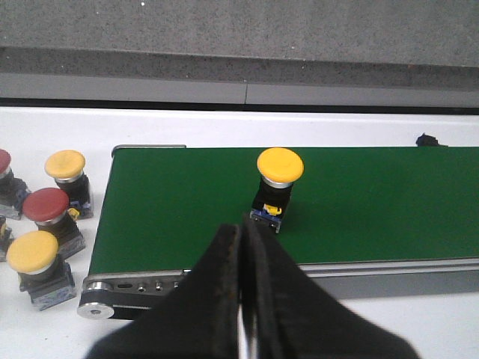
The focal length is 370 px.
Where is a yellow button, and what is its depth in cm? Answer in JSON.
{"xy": [280, 164], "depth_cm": 30.8}
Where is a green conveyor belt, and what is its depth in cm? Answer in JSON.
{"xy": [398, 203], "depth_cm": 37.5}
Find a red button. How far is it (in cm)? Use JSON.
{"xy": [46, 203], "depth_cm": 33.4}
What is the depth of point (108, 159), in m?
0.479
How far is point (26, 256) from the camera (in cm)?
29.7
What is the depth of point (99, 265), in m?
0.301
